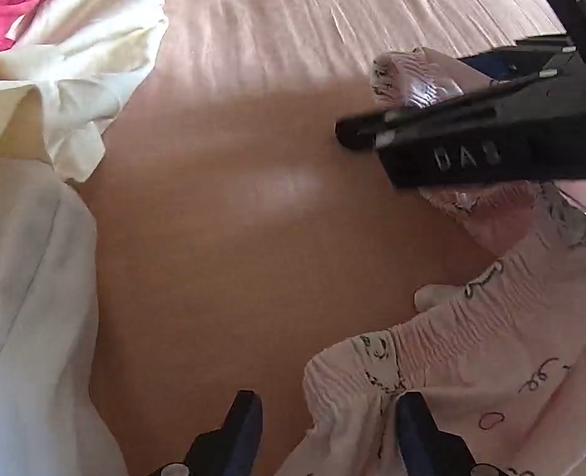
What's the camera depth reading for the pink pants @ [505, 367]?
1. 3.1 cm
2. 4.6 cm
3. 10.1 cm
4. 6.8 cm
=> 3. 10.1 cm
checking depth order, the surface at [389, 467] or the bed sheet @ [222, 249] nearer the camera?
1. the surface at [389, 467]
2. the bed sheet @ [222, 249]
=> 1. the surface at [389, 467]
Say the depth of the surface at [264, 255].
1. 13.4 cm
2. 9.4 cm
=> 1. 13.4 cm
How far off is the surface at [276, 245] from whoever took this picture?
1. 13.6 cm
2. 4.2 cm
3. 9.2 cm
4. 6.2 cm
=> 1. 13.6 cm
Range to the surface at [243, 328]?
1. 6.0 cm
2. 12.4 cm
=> 2. 12.4 cm
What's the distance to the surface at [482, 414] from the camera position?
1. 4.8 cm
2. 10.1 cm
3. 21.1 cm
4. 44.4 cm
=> 2. 10.1 cm
